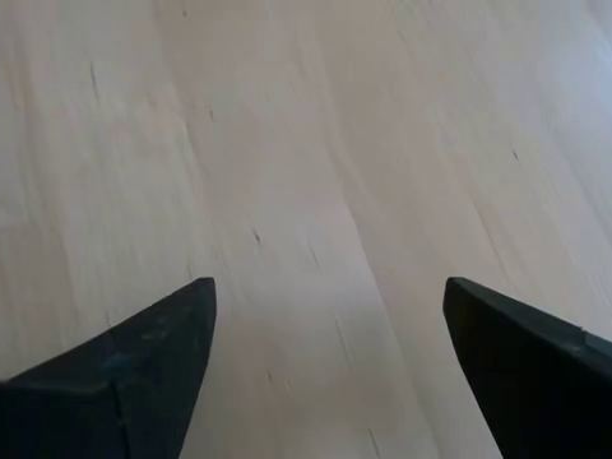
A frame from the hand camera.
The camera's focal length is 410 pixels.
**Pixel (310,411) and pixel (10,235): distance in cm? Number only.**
11.1

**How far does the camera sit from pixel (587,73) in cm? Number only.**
18.3

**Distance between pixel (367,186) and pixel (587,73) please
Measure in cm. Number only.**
11.7

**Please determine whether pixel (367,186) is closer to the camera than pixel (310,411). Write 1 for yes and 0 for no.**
0

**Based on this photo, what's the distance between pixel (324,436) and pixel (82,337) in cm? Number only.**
8.1

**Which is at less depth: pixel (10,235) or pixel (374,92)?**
pixel (10,235)

